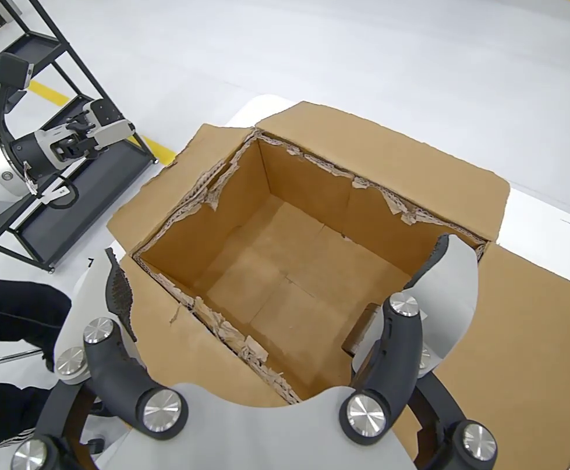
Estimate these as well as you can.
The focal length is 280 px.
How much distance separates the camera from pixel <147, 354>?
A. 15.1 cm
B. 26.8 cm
B. 26.8 cm

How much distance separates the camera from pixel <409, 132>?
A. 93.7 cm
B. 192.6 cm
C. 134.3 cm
C. 134.3 cm

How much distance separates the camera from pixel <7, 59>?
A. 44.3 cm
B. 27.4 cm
B. 27.4 cm

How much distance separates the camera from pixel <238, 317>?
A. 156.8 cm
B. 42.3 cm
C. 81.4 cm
B. 42.3 cm

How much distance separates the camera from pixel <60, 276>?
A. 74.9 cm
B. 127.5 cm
B. 127.5 cm

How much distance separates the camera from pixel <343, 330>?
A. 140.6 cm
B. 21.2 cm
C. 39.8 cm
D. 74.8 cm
C. 39.8 cm

